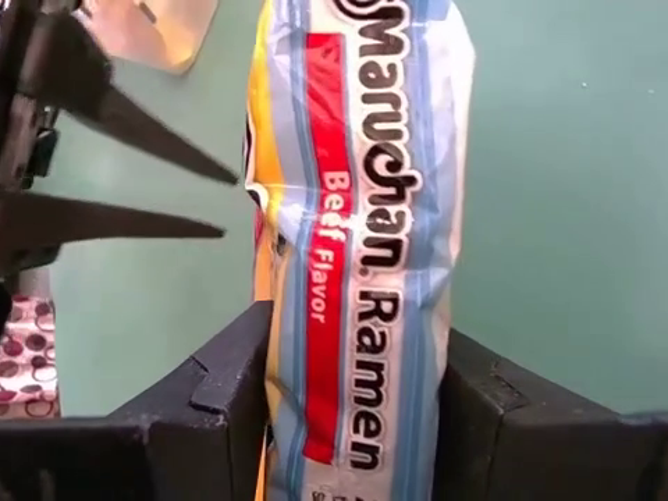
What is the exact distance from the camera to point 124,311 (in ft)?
1.049

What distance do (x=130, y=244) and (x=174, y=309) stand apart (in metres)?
0.102

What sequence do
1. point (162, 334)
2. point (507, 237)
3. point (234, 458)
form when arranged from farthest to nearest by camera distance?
point (162, 334)
point (507, 237)
point (234, 458)

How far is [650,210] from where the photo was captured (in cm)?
11.1

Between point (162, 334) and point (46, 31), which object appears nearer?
point (46, 31)

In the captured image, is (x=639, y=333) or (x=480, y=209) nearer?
(x=639, y=333)

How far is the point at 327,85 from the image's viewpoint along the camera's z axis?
0.073 metres

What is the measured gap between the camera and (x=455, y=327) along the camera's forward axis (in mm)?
139

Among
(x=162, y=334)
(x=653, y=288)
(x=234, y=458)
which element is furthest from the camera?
(x=162, y=334)

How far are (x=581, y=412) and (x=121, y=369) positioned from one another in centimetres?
30.7

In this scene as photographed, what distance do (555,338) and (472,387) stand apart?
0.059 meters

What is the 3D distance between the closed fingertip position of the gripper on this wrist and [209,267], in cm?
15.3

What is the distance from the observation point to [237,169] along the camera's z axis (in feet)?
0.800

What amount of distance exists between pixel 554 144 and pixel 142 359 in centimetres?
25.9

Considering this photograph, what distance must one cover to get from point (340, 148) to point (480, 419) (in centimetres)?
4.6

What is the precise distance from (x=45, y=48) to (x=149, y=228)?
0.215 ft

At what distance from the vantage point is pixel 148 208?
323mm

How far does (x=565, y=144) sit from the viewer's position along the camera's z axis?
0.416 feet

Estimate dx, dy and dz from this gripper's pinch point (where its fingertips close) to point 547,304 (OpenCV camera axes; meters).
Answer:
(0.053, -0.005, 0.013)

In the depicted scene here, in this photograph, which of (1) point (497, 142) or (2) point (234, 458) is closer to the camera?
(2) point (234, 458)

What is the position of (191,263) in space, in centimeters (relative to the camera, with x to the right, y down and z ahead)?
(-8.3, 0.8, 26.1)

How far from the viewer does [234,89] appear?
26.2cm

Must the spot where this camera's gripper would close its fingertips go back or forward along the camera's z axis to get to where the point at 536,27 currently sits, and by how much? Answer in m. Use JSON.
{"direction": "forward", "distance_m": 0.029}

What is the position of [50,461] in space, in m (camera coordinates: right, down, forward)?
(-0.023, 0.017, 0.035)

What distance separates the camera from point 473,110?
14.8cm

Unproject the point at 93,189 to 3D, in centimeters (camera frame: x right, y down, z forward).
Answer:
(-22.9, -5.8, 41.9)

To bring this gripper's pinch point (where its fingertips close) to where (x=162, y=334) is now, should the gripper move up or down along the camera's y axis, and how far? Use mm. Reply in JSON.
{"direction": "down", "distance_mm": 32}
